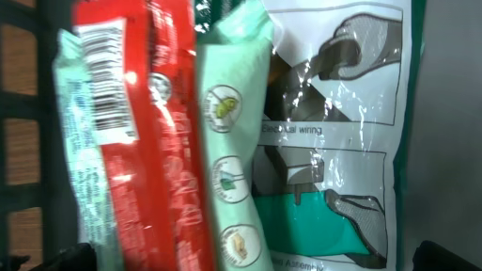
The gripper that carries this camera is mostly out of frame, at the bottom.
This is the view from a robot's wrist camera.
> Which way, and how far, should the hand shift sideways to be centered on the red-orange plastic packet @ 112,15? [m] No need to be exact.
0.04 m to the left.
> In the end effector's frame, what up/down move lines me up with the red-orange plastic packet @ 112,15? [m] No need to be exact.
0.07 m up.
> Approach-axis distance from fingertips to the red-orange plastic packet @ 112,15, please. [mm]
17 mm.
